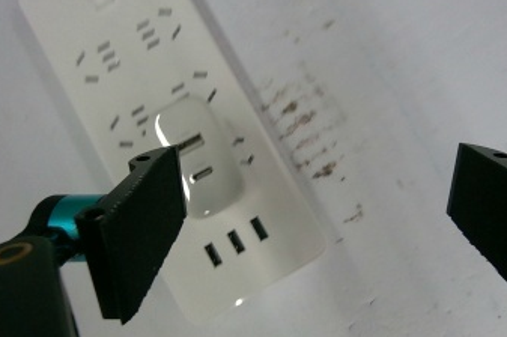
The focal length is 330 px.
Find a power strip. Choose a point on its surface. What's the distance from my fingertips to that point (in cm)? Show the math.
Where the fingertips would meet: at (309, 181), depth ~ 11.2 cm
Power strip: at (137, 59), depth ~ 18.1 cm
Ahead = object depth - fingertip depth = 18.1 - 11.2 = 6.9 cm
Right of the fingertips ~ -9.0 cm
Down from the fingertips ~ -6.4 cm
Distance = sqrt(ahead**2 + right**2 + down**2) = sqrt(6.9**2 + (-9.0)**2 + (-6.4)**2) = 13.0 cm
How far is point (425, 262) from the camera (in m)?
0.201
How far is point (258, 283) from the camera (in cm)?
17.1
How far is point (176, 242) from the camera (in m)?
0.173
